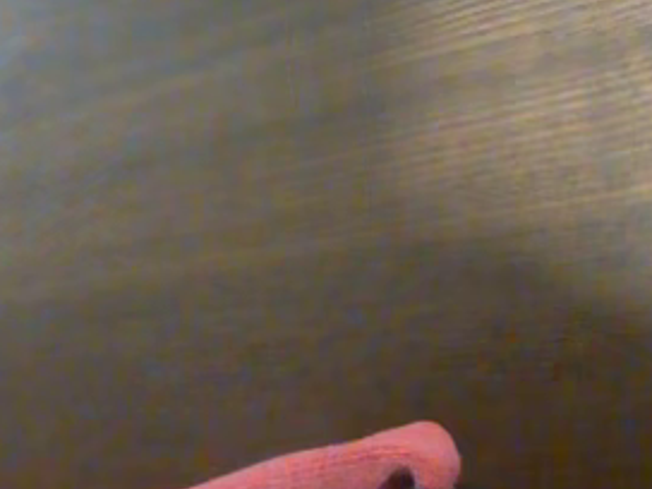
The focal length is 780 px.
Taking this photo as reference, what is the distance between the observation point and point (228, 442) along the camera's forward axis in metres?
0.250

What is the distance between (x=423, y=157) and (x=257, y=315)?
2.80 inches

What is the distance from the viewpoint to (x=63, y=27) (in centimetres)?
27.4

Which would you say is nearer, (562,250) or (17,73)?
(562,250)

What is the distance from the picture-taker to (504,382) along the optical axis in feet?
0.682

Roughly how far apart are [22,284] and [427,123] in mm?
157

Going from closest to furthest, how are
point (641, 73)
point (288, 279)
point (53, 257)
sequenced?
point (641, 73)
point (288, 279)
point (53, 257)

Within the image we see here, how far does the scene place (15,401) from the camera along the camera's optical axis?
0.289m

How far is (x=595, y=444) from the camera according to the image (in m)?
0.197

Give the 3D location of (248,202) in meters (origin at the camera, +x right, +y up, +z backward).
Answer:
(-0.023, 0.013, -0.243)

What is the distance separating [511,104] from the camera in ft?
0.671

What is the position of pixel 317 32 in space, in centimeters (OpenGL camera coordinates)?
(-0.2, 6.2, -23.0)

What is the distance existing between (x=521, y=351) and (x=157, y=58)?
0.147 m

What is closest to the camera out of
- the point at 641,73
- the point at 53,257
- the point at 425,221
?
the point at 641,73

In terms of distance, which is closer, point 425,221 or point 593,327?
point 593,327

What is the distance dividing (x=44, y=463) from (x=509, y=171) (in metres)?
0.191

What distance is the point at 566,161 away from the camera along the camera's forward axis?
0.198m

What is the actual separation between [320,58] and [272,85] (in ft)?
0.057

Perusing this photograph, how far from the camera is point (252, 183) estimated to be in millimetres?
242

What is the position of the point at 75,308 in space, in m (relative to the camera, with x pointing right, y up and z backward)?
(-0.083, -0.021, -0.275)

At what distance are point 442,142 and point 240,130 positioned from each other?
0.214ft

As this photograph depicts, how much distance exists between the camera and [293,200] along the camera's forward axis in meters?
0.236

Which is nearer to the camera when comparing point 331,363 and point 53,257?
point 331,363
